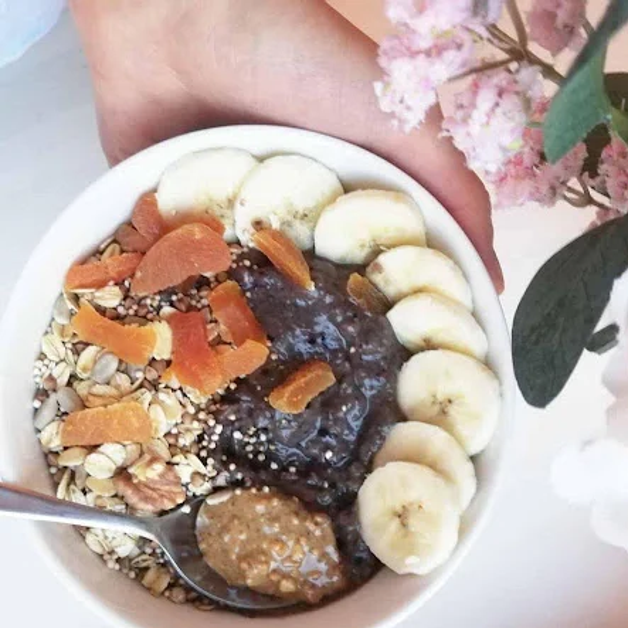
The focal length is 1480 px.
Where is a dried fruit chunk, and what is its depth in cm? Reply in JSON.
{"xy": [182, 258], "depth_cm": 48.7}
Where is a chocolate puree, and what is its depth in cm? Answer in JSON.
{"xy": [329, 420], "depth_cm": 47.7}
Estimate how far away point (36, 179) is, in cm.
55.4
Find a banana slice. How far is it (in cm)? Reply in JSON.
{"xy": [408, 518], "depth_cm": 45.7}
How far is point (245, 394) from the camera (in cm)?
48.0
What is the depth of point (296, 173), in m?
0.493
